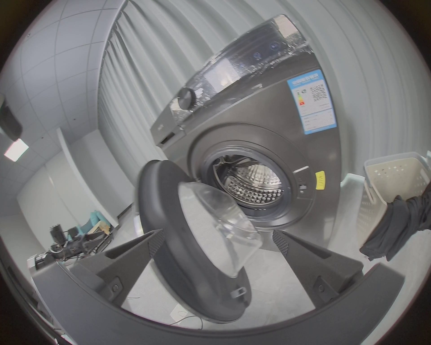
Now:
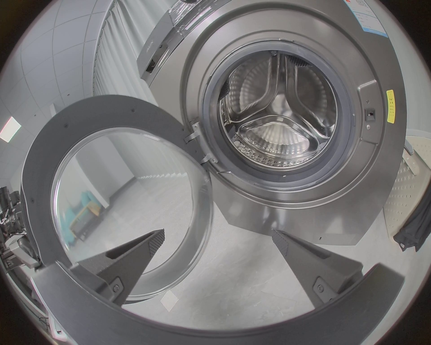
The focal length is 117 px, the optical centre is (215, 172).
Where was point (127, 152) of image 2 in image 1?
[133, 174]
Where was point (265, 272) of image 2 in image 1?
[254, 274]
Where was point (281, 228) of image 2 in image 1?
[263, 242]
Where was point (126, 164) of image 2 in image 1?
[131, 184]
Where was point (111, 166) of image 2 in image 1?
[117, 186]
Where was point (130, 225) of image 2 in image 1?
hidden
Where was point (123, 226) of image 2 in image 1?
hidden
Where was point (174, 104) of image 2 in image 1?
[184, 168]
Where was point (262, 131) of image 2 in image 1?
[248, 169]
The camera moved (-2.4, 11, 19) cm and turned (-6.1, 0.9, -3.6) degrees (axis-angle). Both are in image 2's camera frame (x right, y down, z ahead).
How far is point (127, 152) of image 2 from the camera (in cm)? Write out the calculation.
In image 1: (133, 174)
Lens distortion: too large to triangulate
Estimated depth ~ 218.9 cm
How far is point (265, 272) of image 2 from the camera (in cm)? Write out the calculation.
In image 1: (254, 274)
Lens distortion: too large to triangulate
Estimated depth ~ 33.5 cm
